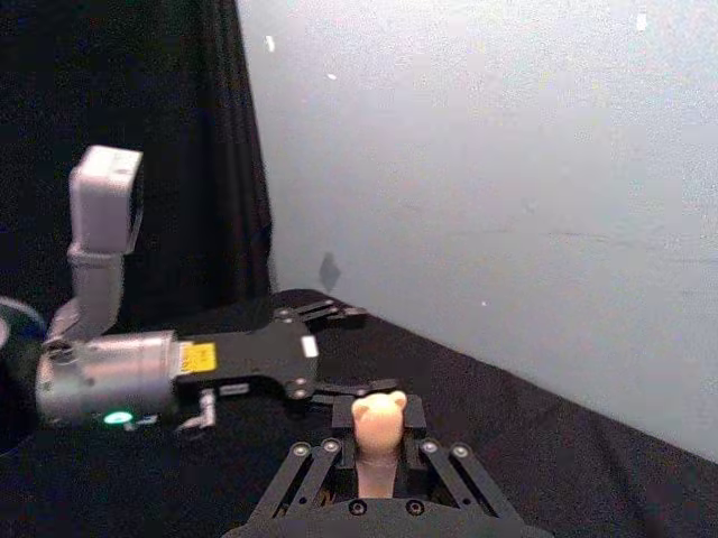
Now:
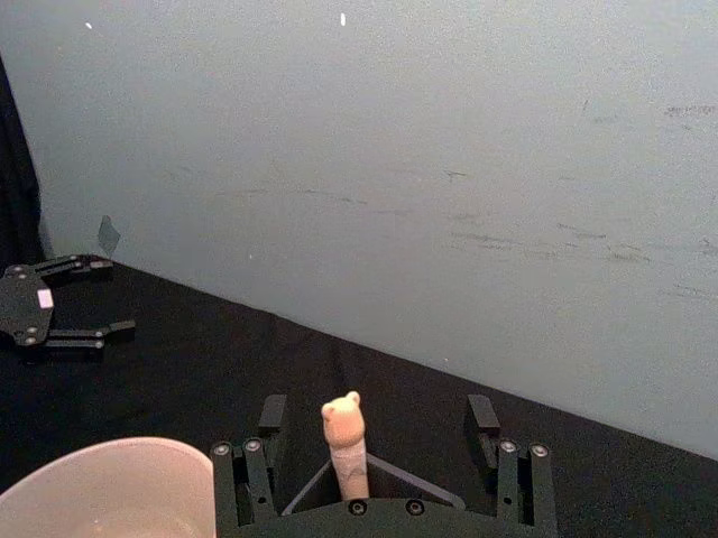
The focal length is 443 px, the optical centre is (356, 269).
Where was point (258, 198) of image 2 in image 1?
[499, 240]
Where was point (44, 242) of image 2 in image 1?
[272, 277]
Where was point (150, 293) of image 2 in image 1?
[370, 332]
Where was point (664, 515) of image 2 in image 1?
out of view
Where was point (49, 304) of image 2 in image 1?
[314, 353]
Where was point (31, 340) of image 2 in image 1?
[301, 392]
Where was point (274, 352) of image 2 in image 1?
[517, 421]
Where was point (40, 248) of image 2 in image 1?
[269, 282]
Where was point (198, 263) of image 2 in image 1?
[419, 306]
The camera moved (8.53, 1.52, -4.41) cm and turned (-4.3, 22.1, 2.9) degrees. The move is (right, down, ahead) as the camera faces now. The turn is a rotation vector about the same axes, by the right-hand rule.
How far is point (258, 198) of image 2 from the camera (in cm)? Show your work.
In image 1: (499, 240)
Lens distortion: small
Without the rotation = (499, 240) rotated by (4.3, -22.1, -2.9) degrees = (321, 205)
Disparity in x = 321 - 258 = 63 px
Pixels from centre = 321 - 356 = -35 px
Depth = (focal length * move right - pixels from centre * move ahead) / disparity = (443 * 8.53 - (-35) * (-4.41)) / 63 = (3778.79 - 154.35) / 63 = 3624.44 / 63 = 57.5 cm
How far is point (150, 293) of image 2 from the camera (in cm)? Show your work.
In image 1: (370, 332)
Lens distortion: small
Without the rotation = (370, 332) rotated by (4.3, -22.1, -2.9) degrees = (195, 305)
Disparity in x = 195 - 150 = 45 px
Pixels from centre = 195 - 356 = -161 px
Depth = (focal length * move right - pixels from centre * move ahead) / disparity = (443 * 8.53 - (-161) * (-4.41)) / 45 = (3778.79 - 710.01) / 45 = 3068.78 / 45 = 68.2 cm
